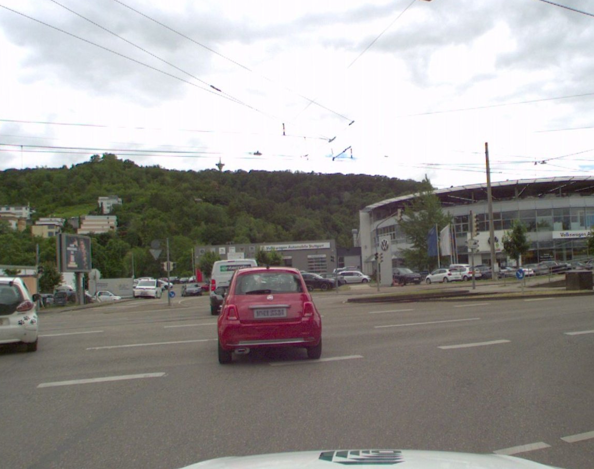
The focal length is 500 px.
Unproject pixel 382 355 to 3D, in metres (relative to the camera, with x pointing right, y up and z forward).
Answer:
(1.47, -1.96, 8.10)

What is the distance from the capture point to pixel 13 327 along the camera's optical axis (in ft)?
31.1

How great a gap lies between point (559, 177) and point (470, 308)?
59.4m

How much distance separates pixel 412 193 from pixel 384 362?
2513 inches

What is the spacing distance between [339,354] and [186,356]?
2615mm

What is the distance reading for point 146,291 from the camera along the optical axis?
48.9 m

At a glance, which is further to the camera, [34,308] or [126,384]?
[34,308]

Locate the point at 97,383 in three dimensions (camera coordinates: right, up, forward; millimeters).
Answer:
(-2574, -1953, 6965)

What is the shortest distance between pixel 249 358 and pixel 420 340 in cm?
354

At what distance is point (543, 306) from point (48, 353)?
13.1m

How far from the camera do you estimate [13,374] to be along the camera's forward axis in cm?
811

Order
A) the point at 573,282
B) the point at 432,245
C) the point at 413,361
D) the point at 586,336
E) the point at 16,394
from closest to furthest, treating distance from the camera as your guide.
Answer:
the point at 16,394, the point at 413,361, the point at 586,336, the point at 573,282, the point at 432,245

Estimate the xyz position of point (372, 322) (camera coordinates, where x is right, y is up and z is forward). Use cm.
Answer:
(198, -219, 1240)

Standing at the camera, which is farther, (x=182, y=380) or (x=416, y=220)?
(x=416, y=220)

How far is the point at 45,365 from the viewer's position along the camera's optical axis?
28.1ft

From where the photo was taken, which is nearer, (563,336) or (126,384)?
(126,384)

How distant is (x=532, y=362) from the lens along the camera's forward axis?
23.0 feet

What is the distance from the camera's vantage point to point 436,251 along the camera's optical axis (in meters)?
63.2

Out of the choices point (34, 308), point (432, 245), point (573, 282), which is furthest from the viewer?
point (432, 245)

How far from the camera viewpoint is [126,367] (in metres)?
8.04

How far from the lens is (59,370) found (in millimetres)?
8162

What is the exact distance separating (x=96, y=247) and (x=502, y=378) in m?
82.9

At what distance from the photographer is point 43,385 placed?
22.9 feet
